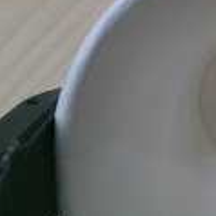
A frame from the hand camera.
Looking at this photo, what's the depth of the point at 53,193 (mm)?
~84 mm

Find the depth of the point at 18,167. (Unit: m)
~0.072 m

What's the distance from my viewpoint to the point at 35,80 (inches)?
~8.6 in

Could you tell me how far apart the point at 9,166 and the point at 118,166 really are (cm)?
~3.0 cm

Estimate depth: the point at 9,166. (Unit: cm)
~7.0 cm

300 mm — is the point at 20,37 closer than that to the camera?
yes

